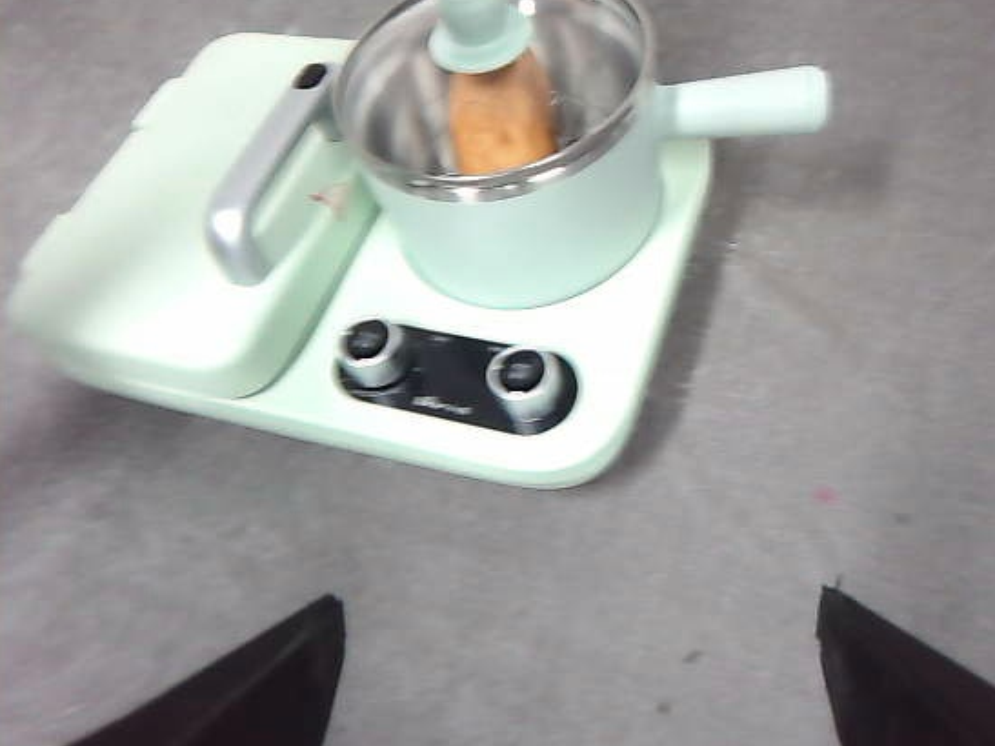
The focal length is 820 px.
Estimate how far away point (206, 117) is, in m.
0.509
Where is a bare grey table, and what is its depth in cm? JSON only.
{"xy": [932, 355], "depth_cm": 44.7}
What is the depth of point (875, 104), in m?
0.550
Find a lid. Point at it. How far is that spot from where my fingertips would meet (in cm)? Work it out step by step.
Where the fingertips would meet: at (586, 619), depth ≈ 12.3 cm
Lid: at (461, 62), depth ≈ 37.6 cm
Ahead = object depth - fingertip depth = 37.6 - 12.3 = 25.3 cm
Right of the fingertips ≈ -5.5 cm
Down from the fingertips ≈ -19.4 cm
Distance = √(ahead² + right² + down²) = √(25.3² + (-5.5)² + (-19.4)²) = 32.4 cm
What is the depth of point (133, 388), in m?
0.456
